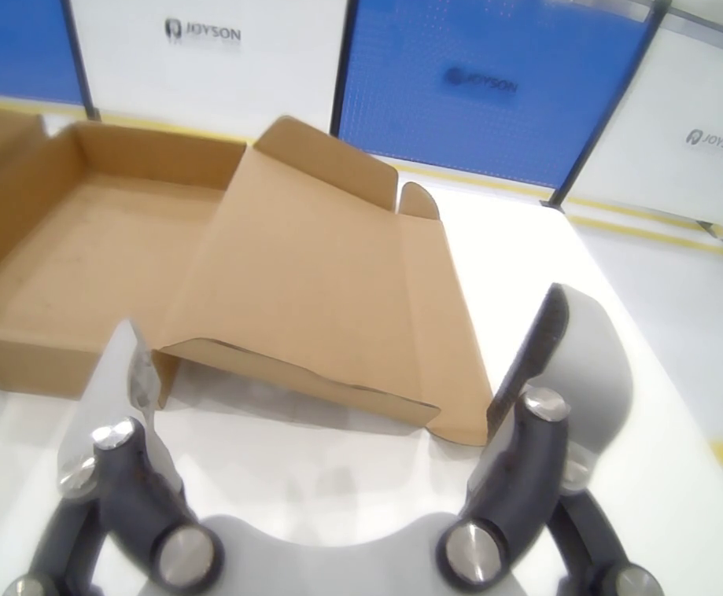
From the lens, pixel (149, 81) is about 2.071 metres away.
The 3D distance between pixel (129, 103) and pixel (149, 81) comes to 0.208 metres.
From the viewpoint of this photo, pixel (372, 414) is 0.300 metres away.
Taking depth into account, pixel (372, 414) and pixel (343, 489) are 0.062 metres apart.
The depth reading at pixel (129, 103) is 2.157 metres.
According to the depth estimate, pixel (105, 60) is 1.987 metres from the camera.
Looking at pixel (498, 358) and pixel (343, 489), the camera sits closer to pixel (343, 489).
